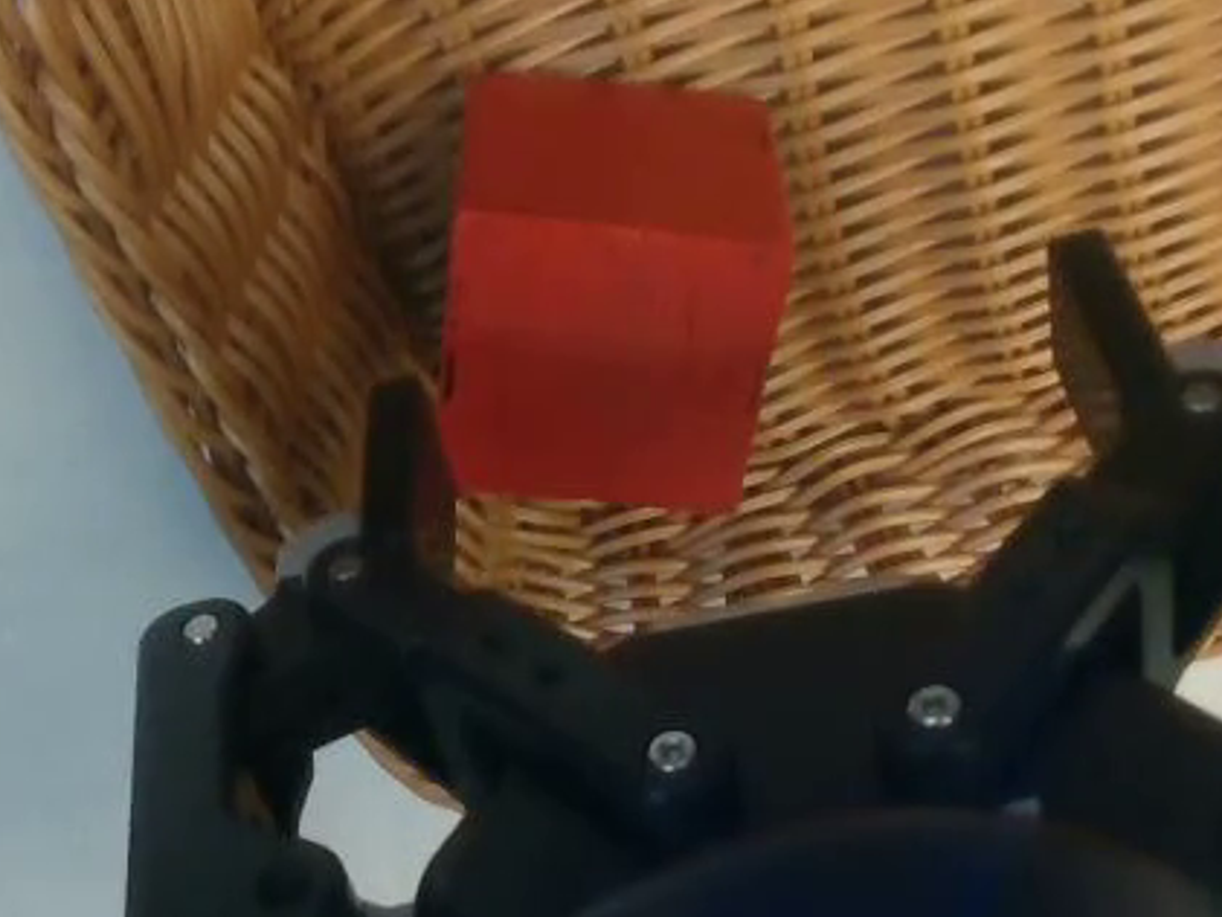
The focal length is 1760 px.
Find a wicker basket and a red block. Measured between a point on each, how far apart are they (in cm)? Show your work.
Wicker basket: pixel (140, 114), depth ~ 25.5 cm
Red block: pixel (605, 291), depth ~ 25.6 cm
Difference across the image ~ 7.1 cm
Depth difference = 25.6 - 25.5 = 0.1 cm
Total distance = sqrt(difference across the image**2 + depth difference**2) = sqrt(7.1**2 + 0.1**2) = 7.1 cm
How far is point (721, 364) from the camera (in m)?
0.263
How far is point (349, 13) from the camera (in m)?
0.288
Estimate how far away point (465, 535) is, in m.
0.332
